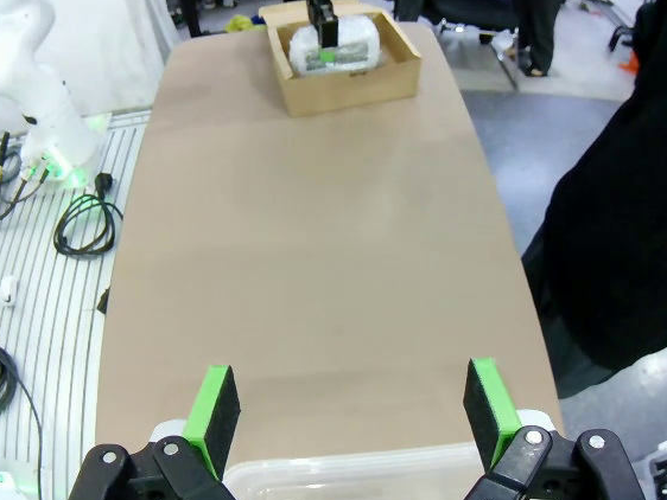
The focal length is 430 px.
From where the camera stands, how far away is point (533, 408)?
0.477 m

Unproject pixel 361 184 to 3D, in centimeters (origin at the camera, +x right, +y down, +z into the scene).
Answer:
(4.3, -10.1, 65.9)

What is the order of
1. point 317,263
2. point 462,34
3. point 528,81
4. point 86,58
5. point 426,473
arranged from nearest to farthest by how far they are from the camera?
point 426,473
point 317,263
point 86,58
point 528,81
point 462,34

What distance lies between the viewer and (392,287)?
570 millimetres

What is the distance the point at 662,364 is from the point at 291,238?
1679mm

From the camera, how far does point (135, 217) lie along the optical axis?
636 millimetres

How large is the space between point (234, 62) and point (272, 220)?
427 millimetres

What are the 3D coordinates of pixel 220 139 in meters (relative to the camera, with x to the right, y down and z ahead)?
(-0.196, -0.191, 0.716)

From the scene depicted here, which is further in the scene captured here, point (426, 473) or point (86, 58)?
point (86, 58)

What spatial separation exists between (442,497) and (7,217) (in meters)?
1.041

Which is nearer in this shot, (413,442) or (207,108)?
(413,442)

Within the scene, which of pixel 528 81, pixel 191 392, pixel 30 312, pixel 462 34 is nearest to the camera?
pixel 191 392

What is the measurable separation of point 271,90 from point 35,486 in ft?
2.752

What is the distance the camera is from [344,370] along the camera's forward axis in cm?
51.3

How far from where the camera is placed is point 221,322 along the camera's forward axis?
0.547 m

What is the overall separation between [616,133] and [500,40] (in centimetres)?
233.3

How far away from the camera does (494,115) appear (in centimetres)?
203.3

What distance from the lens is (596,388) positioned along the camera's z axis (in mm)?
1349

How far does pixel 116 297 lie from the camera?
0.566 metres

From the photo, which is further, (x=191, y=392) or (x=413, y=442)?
(x=191, y=392)

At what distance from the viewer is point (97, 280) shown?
72.9 cm

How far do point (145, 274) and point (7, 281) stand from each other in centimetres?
39.7

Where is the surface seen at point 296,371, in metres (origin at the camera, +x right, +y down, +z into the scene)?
(-0.046, 0.148, 0.514)
